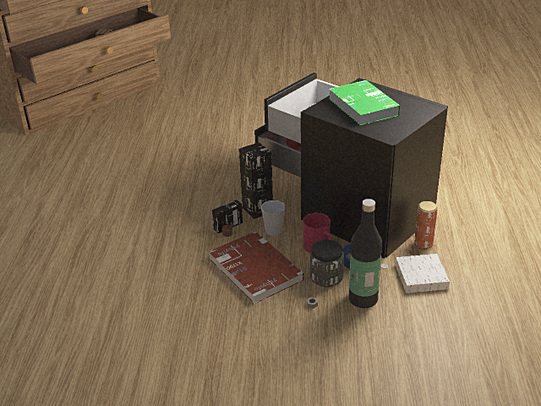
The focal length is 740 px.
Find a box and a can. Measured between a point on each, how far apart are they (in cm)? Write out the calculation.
Box: pixel (422, 273), depth ≈ 195.8 cm
Can: pixel (425, 225), depth ≈ 203.5 cm
Difference in the image plane ≈ 12.7 cm
Depth difference = 203.5 - 195.8 = 7.7 cm
Total distance = √(difference in the image plane² + depth difference²) = √(12.7² + 7.7²) = 14.9 cm
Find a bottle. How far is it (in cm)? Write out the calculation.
Location: (365, 260)
Opposite edges: (351, 252), (380, 254)
Size in pixels = √((380 - 351)² + (254 - 252)²) = 29 px
True size ≈ 7.2 cm
Distance from the camera = focal length × true size / size in pixels = 740 × 7.2 / 29 = 183.7 cm
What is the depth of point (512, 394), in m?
1.65
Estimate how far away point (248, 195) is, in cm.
220.5
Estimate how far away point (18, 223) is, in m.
2.24
